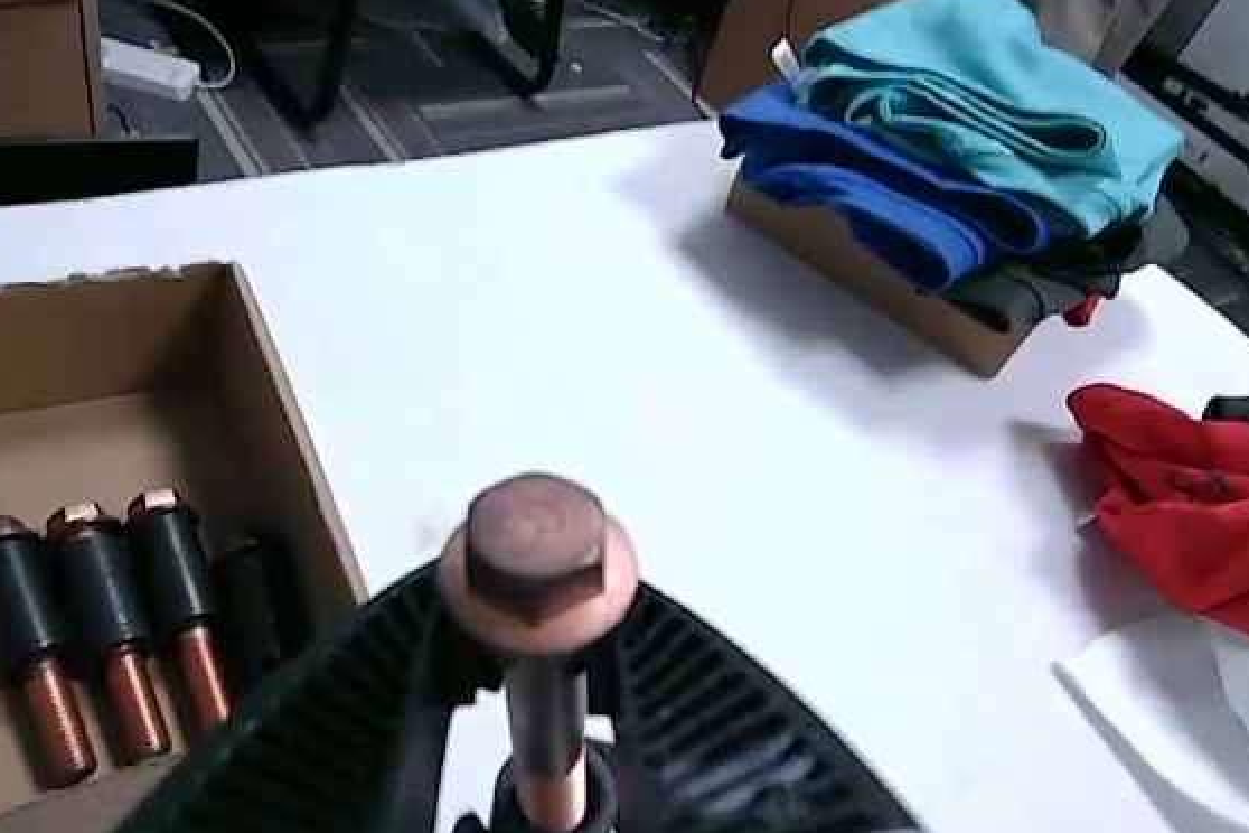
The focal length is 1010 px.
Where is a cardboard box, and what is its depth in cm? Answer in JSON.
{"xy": [815, 234], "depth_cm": 43.8}
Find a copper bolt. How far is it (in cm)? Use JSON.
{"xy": [124, 670], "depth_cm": 25.1}
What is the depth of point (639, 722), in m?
0.098
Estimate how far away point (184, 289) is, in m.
0.293
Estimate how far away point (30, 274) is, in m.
0.331
